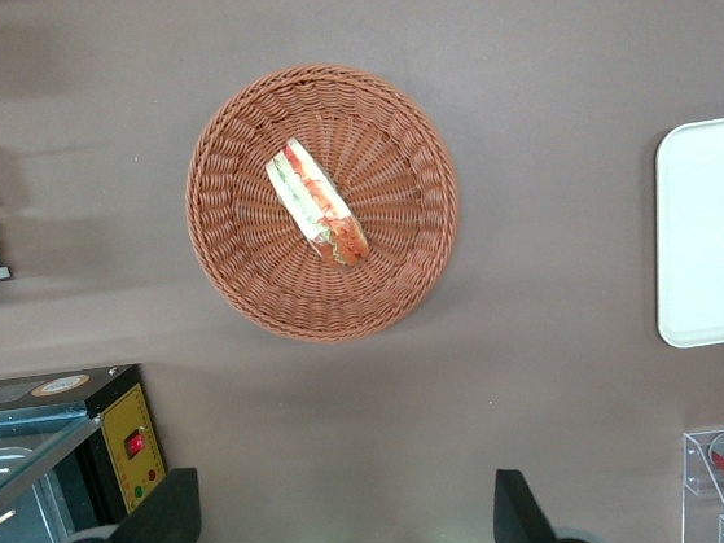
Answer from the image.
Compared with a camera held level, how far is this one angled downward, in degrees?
79°
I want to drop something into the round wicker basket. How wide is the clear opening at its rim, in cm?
27.5 cm
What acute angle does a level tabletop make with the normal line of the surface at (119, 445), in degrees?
1°
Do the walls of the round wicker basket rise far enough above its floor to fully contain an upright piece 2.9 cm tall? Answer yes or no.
Yes
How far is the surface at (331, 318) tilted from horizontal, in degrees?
55°
